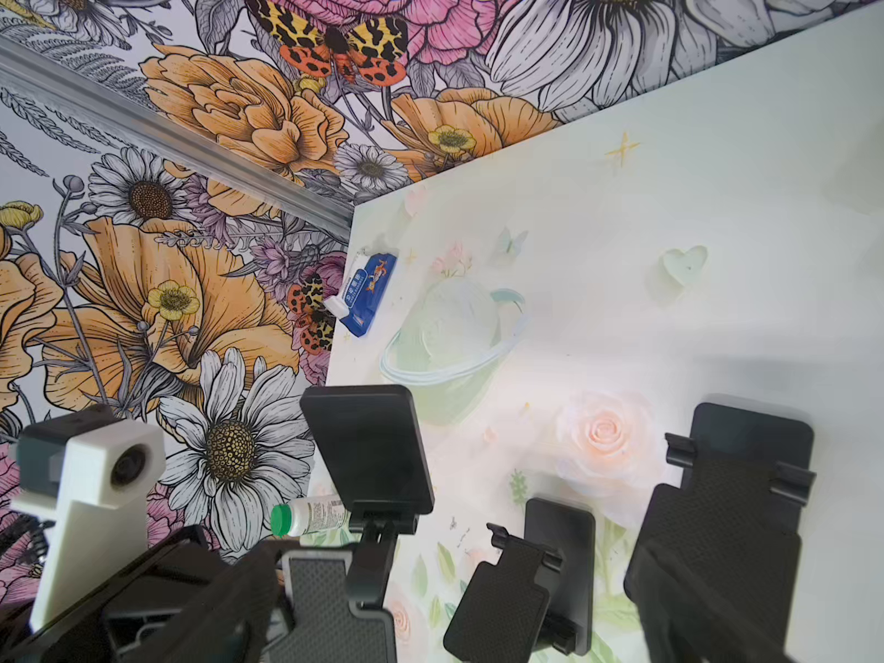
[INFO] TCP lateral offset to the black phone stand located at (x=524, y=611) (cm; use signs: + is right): 5
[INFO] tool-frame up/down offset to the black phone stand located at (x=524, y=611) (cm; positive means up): -21
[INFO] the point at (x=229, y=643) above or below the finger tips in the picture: below
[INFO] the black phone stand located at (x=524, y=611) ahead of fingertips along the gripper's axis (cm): 11
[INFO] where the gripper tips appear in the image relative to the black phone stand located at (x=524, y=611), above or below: above
